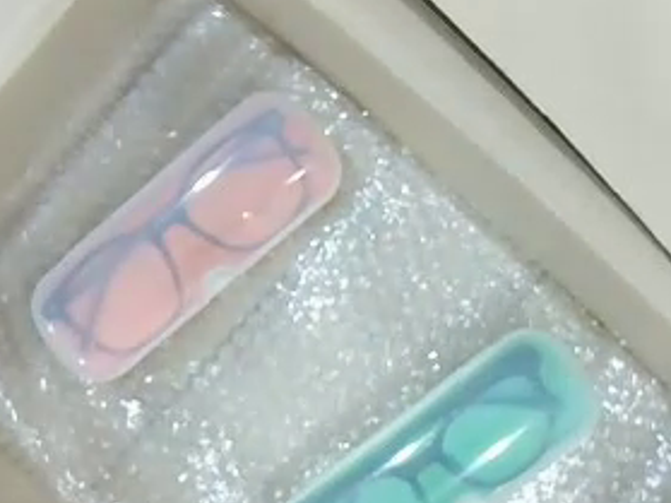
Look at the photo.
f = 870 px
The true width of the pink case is 6.4 cm.
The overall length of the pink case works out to 17.4 cm.
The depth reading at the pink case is 42.3 cm.
